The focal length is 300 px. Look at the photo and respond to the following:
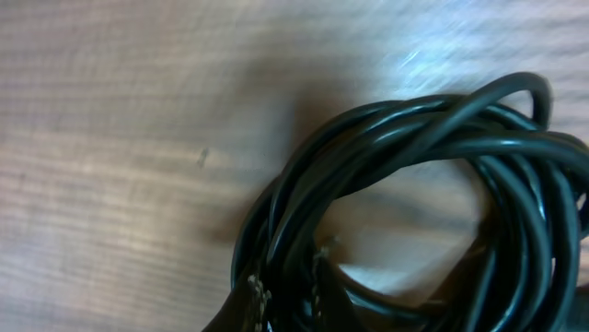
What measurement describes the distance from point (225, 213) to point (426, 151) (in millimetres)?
69

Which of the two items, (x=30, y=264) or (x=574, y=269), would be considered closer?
(x=574, y=269)

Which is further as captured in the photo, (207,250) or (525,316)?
(207,250)

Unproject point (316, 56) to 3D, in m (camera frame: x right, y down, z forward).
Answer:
(0.006, -0.034, 0.093)

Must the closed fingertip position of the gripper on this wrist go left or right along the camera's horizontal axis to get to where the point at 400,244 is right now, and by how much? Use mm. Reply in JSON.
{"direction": "right", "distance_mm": 36}

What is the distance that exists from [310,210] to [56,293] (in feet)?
0.39

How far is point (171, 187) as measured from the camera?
0.352ft

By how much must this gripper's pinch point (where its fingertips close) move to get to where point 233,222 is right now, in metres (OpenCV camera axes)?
(-0.021, -0.014, 0.011)

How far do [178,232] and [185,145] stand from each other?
0.108ft

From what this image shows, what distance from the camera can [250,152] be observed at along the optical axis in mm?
101

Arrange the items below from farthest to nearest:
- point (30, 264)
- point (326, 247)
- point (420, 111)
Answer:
point (30, 264) → point (326, 247) → point (420, 111)

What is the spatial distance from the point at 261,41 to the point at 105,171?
74 millimetres

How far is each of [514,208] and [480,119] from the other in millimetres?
27

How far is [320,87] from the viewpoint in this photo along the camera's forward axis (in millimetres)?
94

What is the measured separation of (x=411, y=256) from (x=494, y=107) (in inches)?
2.04

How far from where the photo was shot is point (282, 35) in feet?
0.30

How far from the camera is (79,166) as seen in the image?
0.365 feet

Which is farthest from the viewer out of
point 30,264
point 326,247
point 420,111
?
point 30,264

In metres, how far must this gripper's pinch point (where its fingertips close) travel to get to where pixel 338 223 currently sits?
0.02

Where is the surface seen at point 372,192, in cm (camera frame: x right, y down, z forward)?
(2.5, 0.8, 9.7)

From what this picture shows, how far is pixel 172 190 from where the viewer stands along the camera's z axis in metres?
0.11

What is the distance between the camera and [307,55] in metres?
0.09

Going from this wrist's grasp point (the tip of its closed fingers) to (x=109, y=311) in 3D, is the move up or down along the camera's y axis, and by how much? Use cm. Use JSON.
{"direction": "down", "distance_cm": 2.6}

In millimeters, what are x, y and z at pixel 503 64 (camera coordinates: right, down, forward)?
(61, -30, 86)

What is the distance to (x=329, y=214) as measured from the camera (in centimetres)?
10.1

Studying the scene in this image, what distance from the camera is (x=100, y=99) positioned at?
0.10 meters

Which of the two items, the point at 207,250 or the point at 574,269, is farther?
the point at 207,250
